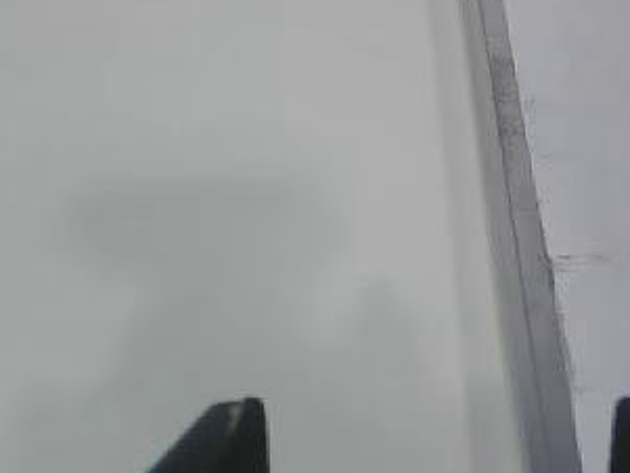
Input: camera to point (93,400) distance pls
Output: Around 34.9cm.
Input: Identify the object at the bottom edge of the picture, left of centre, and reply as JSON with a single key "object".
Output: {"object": "dark gripper finger"}
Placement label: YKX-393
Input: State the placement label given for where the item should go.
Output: YKX-393
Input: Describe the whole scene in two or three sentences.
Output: A smooth, whitish panel with faint, blurry shadows or reflections fills most of the view. A scuffed grey strip runs along its right side, with a paler, marked surface beyond it. Dark parts that look like gripper fingers poke in at the bottom and the lower right edge.
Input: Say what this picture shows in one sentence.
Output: A close view of a smooth, pale surface bordered by a grey strip, with dark gripper tips showing at the bottom.
Input: Checking: how far is point (158,61) from my camera right now?
Output: Close to 44.8cm.
Input: So how far is the point at (107,111) from point (93,400)?
Output: Close to 13.3cm.
